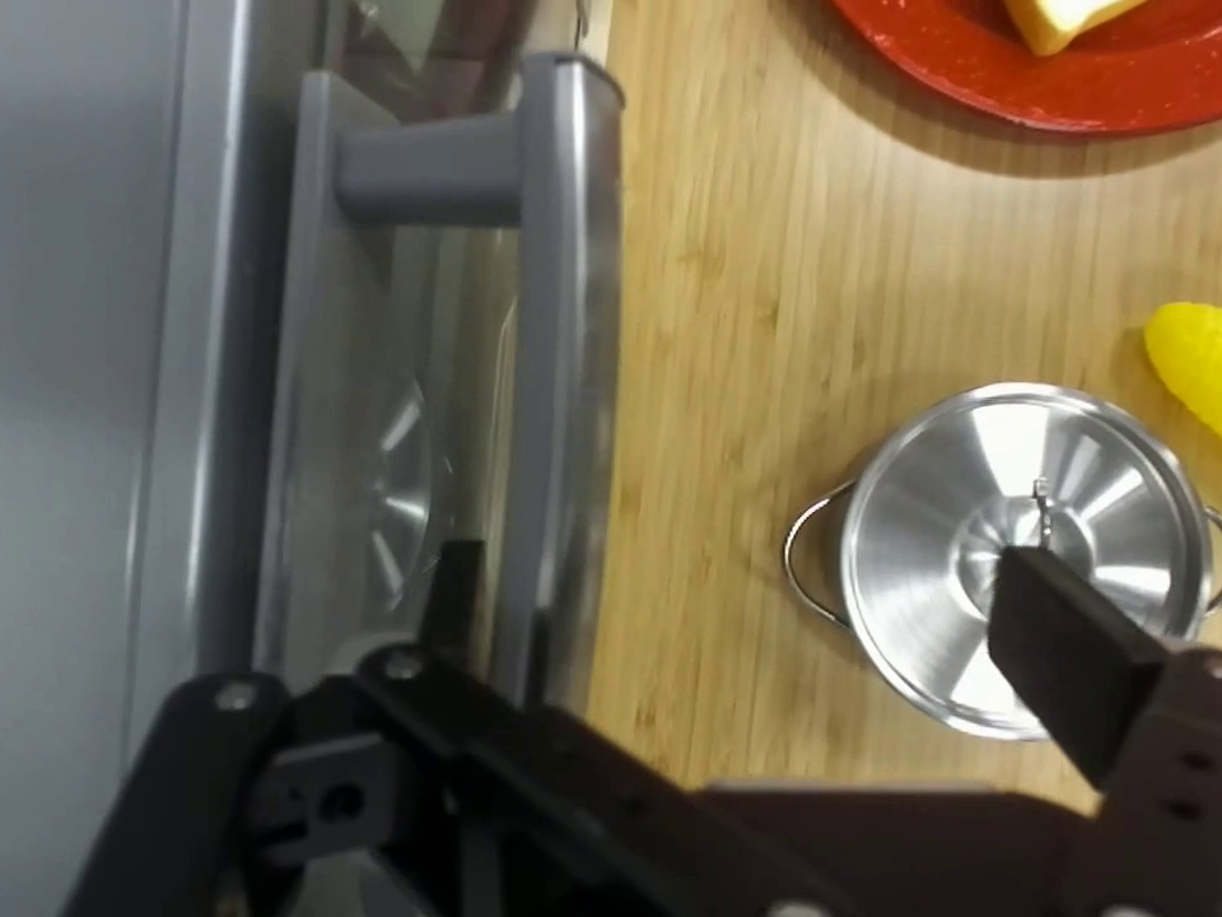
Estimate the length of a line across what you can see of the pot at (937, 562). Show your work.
Physical size: about 12.2 cm
Edge pixels: (869, 656), (1167, 448)
Size in pixels = sqrt((1167 - 869)^2 + (656 - 448)^2) = 363 px
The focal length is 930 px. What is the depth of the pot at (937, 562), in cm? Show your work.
Depth = focal length * physical size / size in pixels = 930 * 12.2 / 363 = 31.3 cm
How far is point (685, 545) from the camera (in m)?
0.389
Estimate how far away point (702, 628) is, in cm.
38.8
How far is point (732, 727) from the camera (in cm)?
38.7
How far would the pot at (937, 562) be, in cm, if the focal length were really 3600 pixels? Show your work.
Depth = focal length * physical size / size in pixels = 3600 * 12.2 / 363 = 121.0 cm
